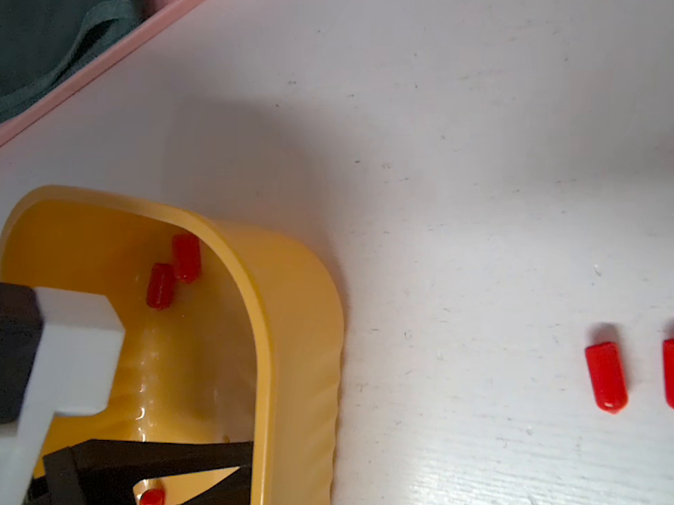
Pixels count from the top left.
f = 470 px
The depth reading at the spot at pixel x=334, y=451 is 23.1 centimetres.
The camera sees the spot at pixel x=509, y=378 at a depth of 17.9 centimetres.
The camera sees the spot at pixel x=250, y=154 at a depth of 25.0 centimetres.
